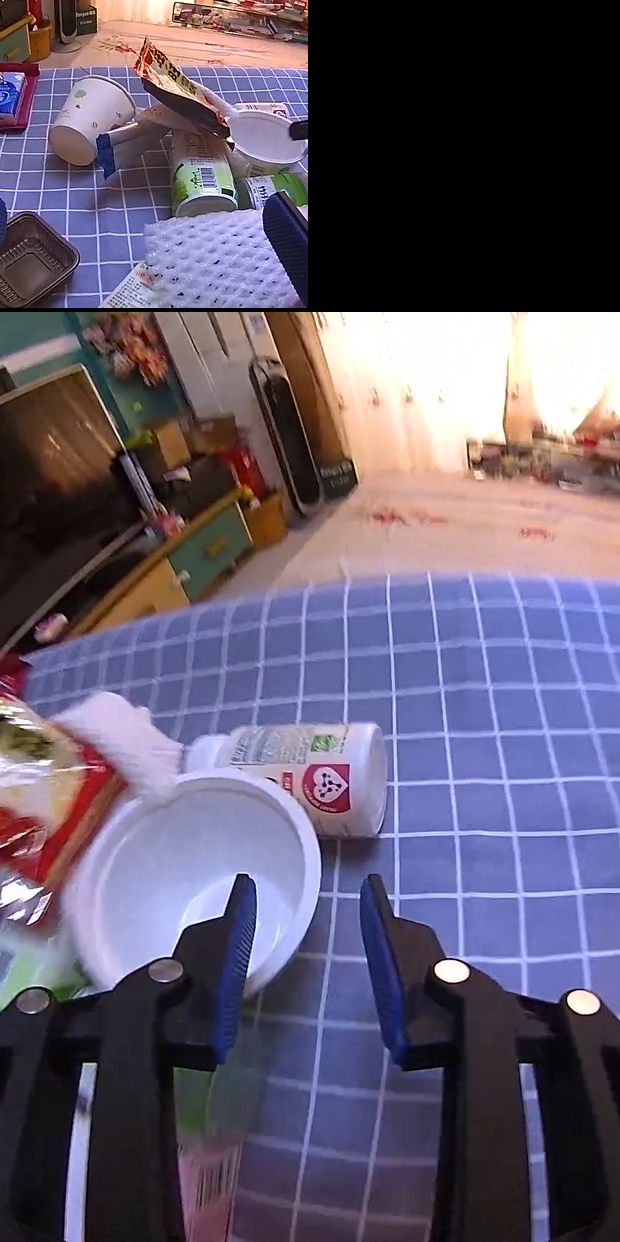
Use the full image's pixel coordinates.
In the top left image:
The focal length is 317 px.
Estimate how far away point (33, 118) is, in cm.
38.8
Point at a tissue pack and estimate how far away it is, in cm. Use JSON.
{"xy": [2, 101], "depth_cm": 36.2}
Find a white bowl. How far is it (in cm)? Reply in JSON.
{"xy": [263, 132], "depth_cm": 31.8}
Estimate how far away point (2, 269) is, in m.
0.212
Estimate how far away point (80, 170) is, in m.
0.318
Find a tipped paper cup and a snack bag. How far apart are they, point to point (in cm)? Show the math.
Tipped paper cup: pixel (87, 122), depth ≈ 30.2 cm
Snack bag: pixel (175, 91), depth ≈ 26.2 cm
Offset in the image plane ≈ 8.3 cm
Depth offset = 30.2 - 26.2 = 4.0 cm
Distance = sqrt(offset in the image plane^2 + depth offset^2) = sqrt(8.3^2 + 4.0^2) = 9.2 cm
